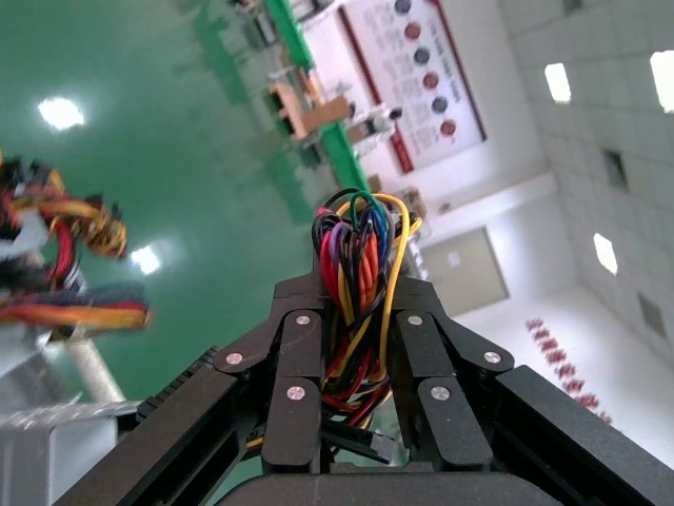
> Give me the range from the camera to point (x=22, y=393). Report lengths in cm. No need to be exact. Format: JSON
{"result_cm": 51}
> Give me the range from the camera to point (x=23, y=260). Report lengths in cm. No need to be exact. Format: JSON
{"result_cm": 41}
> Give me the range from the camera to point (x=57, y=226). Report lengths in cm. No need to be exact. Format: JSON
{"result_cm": 47}
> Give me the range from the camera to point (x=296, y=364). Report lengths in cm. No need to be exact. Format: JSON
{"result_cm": 10}
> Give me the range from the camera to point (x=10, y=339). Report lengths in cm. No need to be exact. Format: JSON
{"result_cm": 37}
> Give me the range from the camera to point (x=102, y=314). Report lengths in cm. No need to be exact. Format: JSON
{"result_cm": 39}
